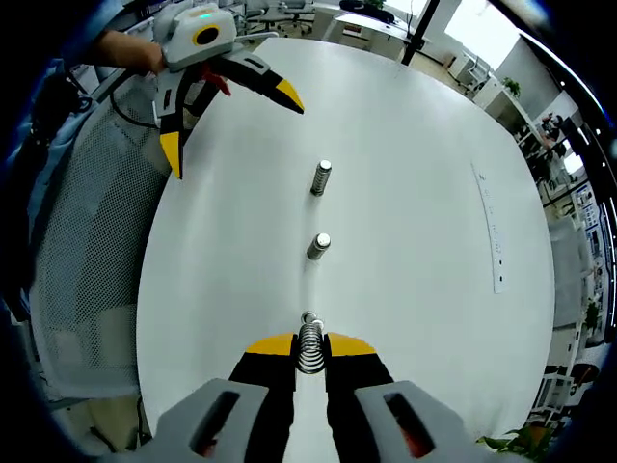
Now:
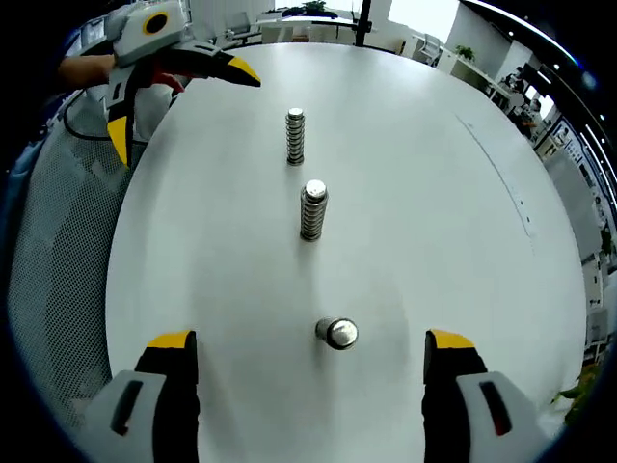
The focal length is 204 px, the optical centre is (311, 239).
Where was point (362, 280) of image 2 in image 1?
[341, 294]
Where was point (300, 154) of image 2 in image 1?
[321, 190]
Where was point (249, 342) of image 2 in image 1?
[257, 319]
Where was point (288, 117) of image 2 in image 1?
[319, 166]
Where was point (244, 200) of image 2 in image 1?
[271, 216]
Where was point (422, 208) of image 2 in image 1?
[402, 251]
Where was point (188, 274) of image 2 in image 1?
[221, 264]
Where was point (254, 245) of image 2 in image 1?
[274, 254]
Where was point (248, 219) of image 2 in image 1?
[272, 233]
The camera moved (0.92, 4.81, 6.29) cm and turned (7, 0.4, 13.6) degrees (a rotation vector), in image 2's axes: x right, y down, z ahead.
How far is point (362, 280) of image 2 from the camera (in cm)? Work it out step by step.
Same point in image 1: (341, 294)
Lens distortion: small
Without the rotation = (341, 294) rotated by (-7, -0.4, -13.6) degrees = (356, 313)
Parallax in y = 313 − 280 = 33 px
Pixels from centre = 313 − 239 = 74 px
Depth = (focal length × move down − pixels from centre × move ahead) / parallax = (204 × 4.81 − 74 × 6.29) / 33 = (981.24 − 465.46) / 33 = 515.78 / 33 = 15.6 cm
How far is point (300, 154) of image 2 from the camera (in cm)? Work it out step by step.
Same point in image 1: (321, 190)
Lens distortion: small
Without the rotation = (321, 190) rotated by (-7, -0.4, -13.6) degrees = (311, 215)
Parallax in y = 215 − 154 = 61 px
Pixels from centre = 215 − 239 = -24 px
Depth = (focal length × move down − pixels from centre × move ahead) / parallax = (204 × 4.81 − (-24) × 6.29) / 61 = (981.24 − (-150.96)) / 61 = 1132.2 / 61 = 18.6 cm
